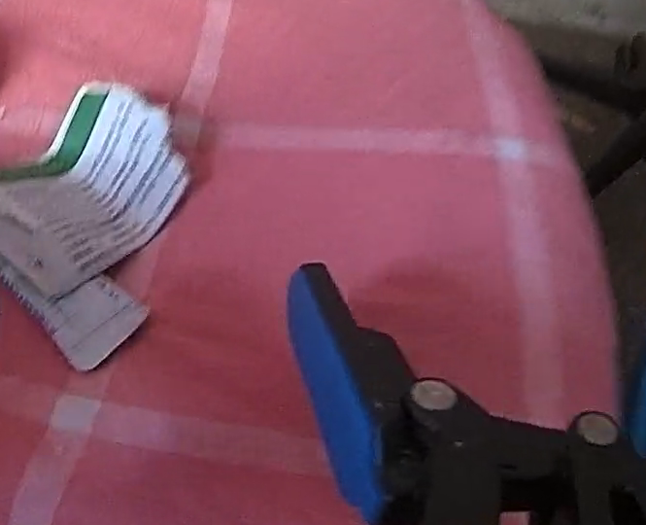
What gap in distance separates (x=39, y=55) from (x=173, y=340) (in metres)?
0.134

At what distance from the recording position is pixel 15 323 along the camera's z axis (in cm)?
13.1

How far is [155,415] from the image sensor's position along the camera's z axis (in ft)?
0.398

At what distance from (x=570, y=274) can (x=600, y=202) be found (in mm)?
752

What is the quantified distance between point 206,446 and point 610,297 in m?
0.115

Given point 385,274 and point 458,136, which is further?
point 458,136

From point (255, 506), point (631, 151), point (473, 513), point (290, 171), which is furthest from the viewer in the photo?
point (631, 151)

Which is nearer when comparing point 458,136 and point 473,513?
point 473,513

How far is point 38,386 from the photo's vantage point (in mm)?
122

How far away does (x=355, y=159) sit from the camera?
0.169 m

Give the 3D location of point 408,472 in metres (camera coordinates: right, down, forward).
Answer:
(0.013, 0.028, 0.077)

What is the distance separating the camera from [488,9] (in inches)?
9.08

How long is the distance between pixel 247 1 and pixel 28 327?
0.481 feet

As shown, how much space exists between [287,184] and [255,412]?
0.067m

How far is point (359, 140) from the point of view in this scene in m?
0.174

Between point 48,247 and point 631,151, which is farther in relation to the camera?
point 631,151

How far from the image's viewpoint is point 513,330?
0.139 meters

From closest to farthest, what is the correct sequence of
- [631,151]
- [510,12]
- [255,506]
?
[255,506] < [631,151] < [510,12]

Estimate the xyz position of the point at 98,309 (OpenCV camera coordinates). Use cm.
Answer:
(-5.2, 1.2, 13.4)

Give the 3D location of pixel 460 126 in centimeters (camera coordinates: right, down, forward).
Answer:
(4.4, -3.9, 17.9)

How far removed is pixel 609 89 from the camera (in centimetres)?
80.1

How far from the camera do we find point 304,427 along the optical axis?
0.122 m

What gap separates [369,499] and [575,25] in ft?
4.206
